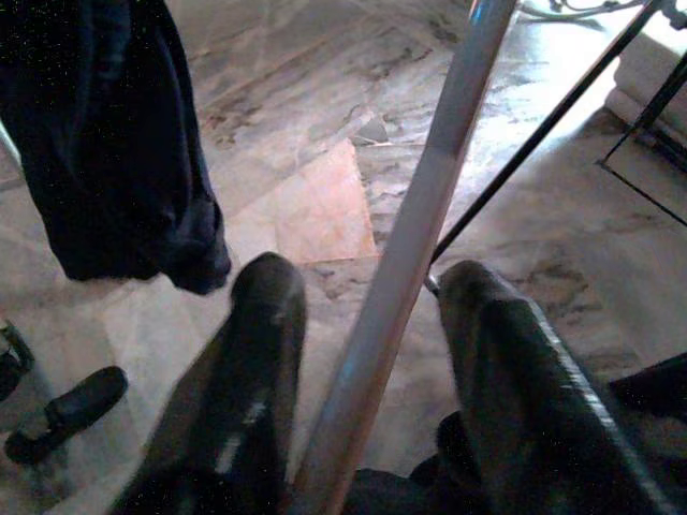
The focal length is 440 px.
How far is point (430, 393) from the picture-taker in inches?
29.55

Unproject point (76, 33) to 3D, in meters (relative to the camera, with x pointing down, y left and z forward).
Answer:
(-0.114, 0.137, 0.222)

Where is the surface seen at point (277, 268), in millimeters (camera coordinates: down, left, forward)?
(3, 14, 92)

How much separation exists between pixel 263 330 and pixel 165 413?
19 millimetres

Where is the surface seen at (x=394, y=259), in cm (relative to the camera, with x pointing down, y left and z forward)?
(0.1, -1.2, 10.6)

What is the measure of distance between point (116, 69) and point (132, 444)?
626 millimetres

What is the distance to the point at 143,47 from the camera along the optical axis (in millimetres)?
244

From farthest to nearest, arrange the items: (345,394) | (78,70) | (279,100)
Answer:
1. (279,100)
2. (78,70)
3. (345,394)

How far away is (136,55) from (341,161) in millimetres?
734

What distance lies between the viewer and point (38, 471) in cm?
65.1

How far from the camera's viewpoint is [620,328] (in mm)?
826

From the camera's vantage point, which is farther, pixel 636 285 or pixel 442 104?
pixel 636 285

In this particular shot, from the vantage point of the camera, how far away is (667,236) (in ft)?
3.052

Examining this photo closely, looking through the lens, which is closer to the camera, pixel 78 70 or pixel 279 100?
pixel 78 70

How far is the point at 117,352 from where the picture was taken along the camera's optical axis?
0.743 m

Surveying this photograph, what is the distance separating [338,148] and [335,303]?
370mm

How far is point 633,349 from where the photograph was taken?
0.809 m

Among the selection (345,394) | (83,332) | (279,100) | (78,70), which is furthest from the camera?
(279,100)

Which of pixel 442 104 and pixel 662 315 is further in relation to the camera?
pixel 662 315

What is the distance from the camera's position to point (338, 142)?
0.988 metres

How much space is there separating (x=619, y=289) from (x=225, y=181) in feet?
2.734

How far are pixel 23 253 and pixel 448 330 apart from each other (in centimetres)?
95.2

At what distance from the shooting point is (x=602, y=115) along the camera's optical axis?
110.1 centimetres
